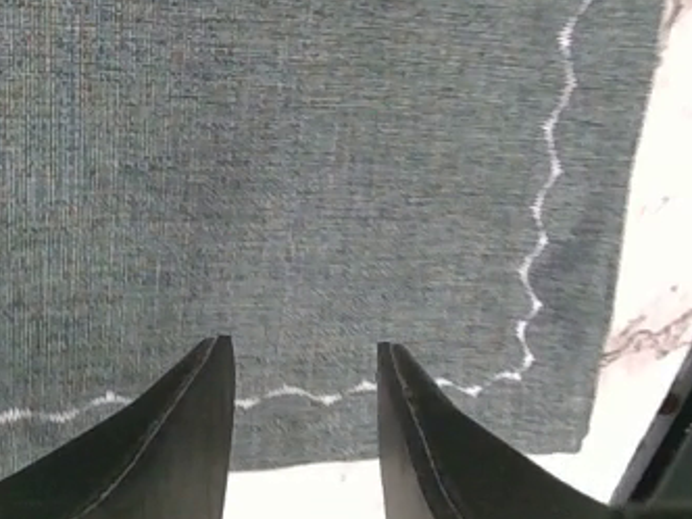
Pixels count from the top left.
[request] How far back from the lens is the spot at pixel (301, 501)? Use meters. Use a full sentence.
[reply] The spot at pixel (301, 501) is at a depth of 0.240 m.
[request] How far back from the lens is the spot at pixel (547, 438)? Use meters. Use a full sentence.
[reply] The spot at pixel (547, 438) is at a depth of 0.258 m.
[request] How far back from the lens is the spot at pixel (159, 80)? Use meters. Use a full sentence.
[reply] The spot at pixel (159, 80) is at a depth of 0.184 m.
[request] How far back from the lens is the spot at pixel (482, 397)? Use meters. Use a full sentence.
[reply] The spot at pixel (482, 397) is at a depth of 0.245 m.
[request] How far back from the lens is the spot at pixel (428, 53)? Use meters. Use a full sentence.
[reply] The spot at pixel (428, 53) is at a depth of 0.205 m.
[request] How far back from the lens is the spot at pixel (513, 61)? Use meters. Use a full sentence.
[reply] The spot at pixel (513, 61) is at a depth of 0.214 m.
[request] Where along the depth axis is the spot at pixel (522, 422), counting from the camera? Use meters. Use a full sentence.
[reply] Looking through the camera, the spot at pixel (522, 422) is about 0.252 m away.
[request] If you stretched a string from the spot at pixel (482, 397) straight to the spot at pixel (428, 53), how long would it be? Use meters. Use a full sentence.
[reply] As the crow flies, the spot at pixel (482, 397) to the spot at pixel (428, 53) is 0.103 m.
